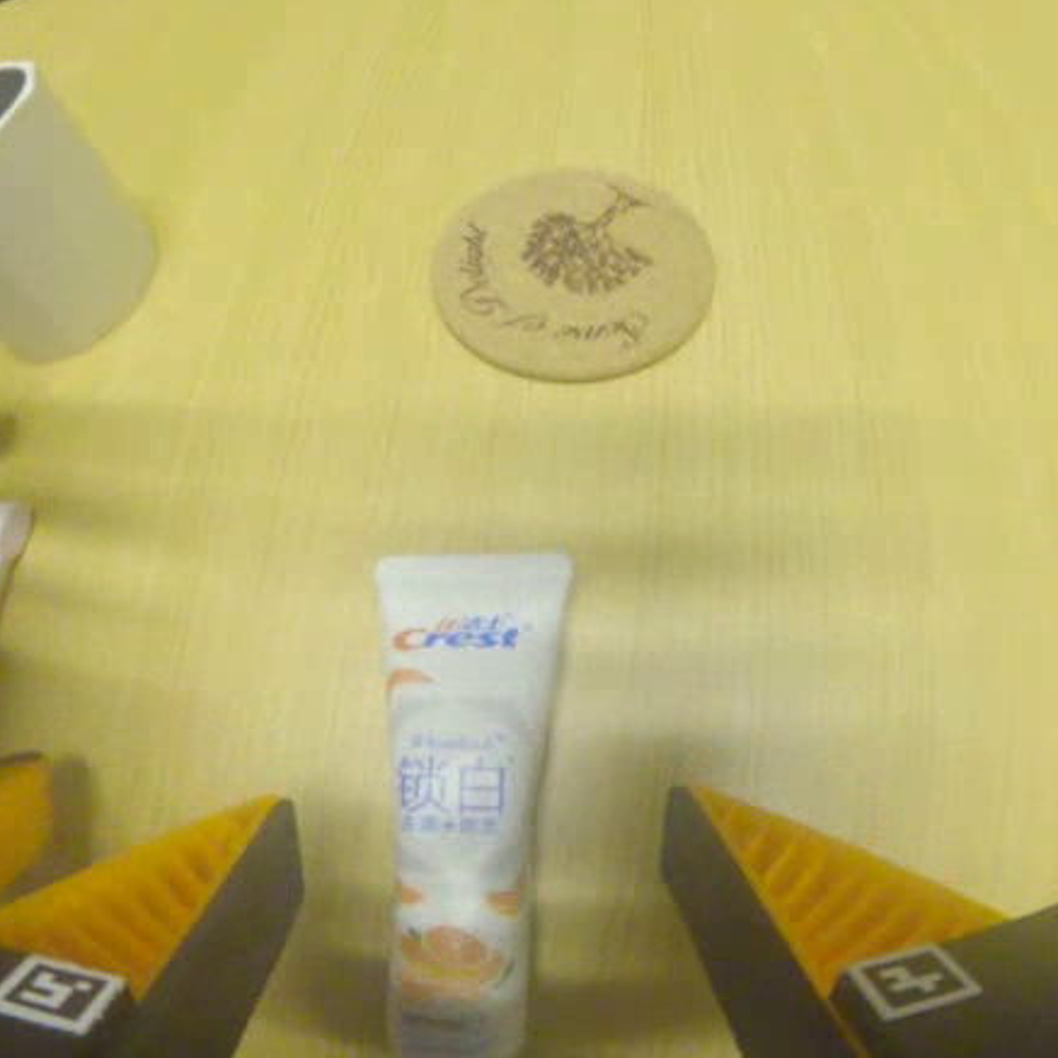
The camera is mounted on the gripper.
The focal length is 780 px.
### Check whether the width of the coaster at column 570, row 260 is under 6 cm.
No.

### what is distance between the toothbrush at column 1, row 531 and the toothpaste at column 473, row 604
About 15.3 cm apart.

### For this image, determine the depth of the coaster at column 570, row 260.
I'd say 23.9 cm.

